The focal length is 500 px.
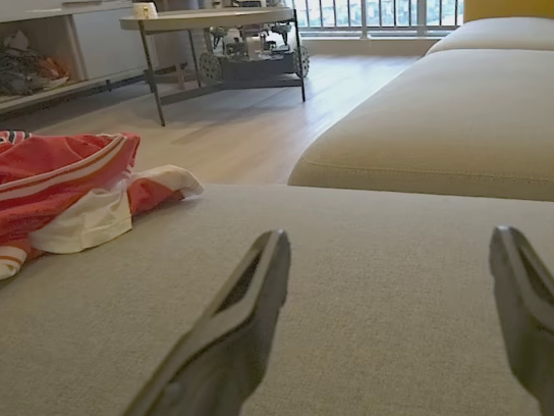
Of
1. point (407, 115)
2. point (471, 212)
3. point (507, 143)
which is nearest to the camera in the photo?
point (471, 212)

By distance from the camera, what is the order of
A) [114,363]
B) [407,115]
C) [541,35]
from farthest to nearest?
[541,35], [407,115], [114,363]

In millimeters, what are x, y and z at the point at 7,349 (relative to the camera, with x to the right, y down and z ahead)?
(-171, 90, 374)

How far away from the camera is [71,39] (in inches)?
96.09

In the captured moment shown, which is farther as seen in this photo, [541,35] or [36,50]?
[36,50]

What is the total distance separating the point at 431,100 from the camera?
3.091 ft

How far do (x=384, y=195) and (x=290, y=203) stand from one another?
0.10 meters

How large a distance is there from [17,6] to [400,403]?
108.42 inches

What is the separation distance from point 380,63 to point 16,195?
3014mm

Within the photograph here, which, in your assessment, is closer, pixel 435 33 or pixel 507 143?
pixel 507 143

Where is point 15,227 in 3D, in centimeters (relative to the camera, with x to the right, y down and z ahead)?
(-21.1, 1.5, 46.6)

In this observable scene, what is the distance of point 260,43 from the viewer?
111.87 inches

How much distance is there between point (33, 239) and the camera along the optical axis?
0.48m

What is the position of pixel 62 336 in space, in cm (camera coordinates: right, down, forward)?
(-13.7, 8.3, 37.3)

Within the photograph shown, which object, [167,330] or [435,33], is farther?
[435,33]

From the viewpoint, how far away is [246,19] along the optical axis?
7.075ft

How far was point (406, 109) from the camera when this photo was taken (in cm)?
89.4

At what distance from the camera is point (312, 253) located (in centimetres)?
41.5

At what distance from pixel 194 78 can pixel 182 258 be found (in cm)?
268.1

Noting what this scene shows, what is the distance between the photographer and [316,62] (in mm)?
3362

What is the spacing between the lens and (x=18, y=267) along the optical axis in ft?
1.52

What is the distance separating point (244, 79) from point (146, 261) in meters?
2.47

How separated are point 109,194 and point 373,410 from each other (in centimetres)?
34.8
